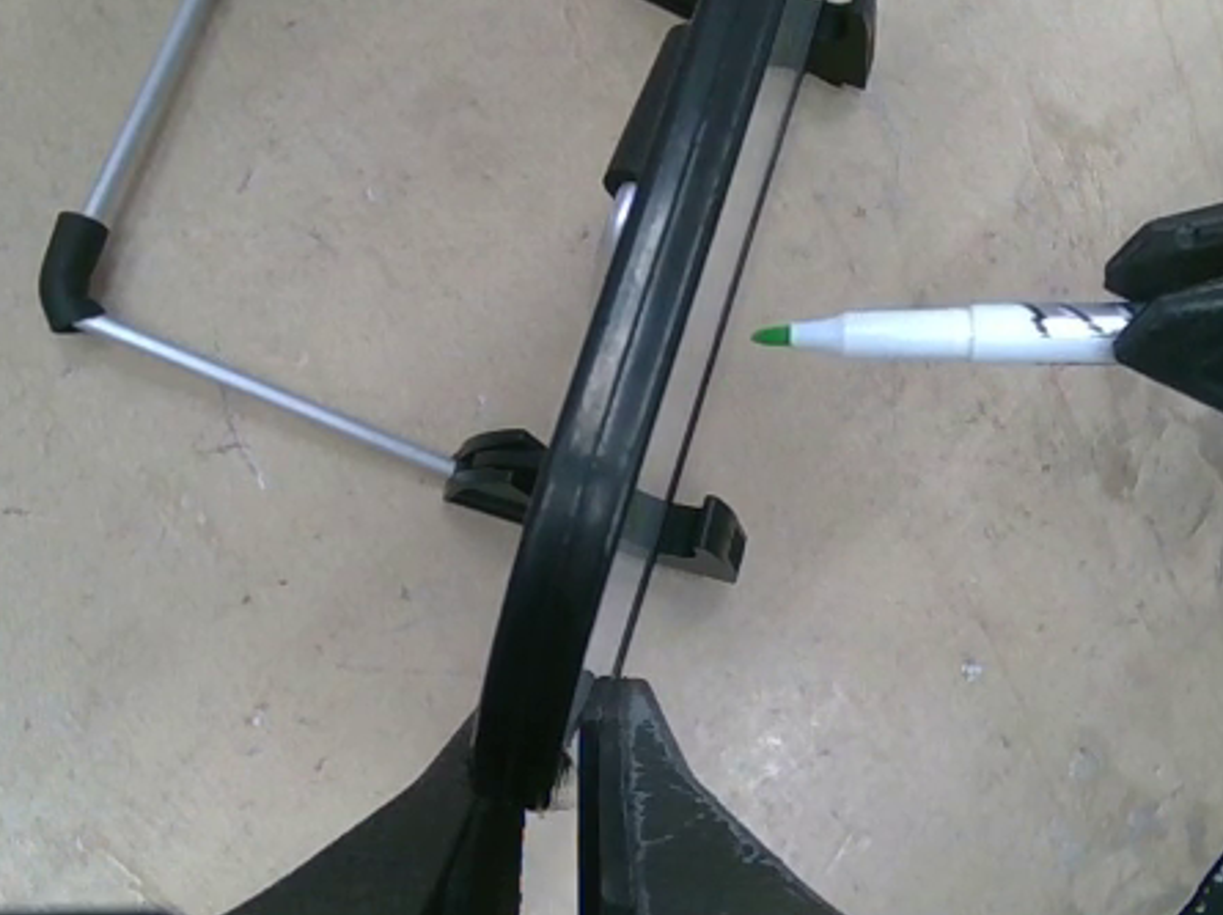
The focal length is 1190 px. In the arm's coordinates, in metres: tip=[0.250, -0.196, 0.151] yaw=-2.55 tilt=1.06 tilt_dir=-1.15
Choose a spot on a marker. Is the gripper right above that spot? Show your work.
Marker: at (1001, 331)
Spot straight below the gripper: (429, 717)
Gap right in the picture ≈ 0.070 m
Gap up in the picture ≈ 0.058 m
Picture right, in the arm's axes = (cos(yaw), sin(yaw)) = (cos(-2.55), sin(-2.55)) = (-0.830, -0.558)
Picture up, in the arm's axes = (-sin(yaw), cos(yaw)) = (0.558, -0.830)
Move = gap right · picture right + gap up · picture up = 0.070 · (-0.830, -0.558) + 0.058 · (0.558, -0.830) = (-0.026, -0.087) m
Goal = tip + move = (0.250, -0.196) + (-0.026, -0.087) = (0.224, -0.283) m
Length of the move = √((-0.026)² + (-0.087)²) = 0.091 m
Lined up (within 0.02 m)? 0.091 ≥ 0.02, so no
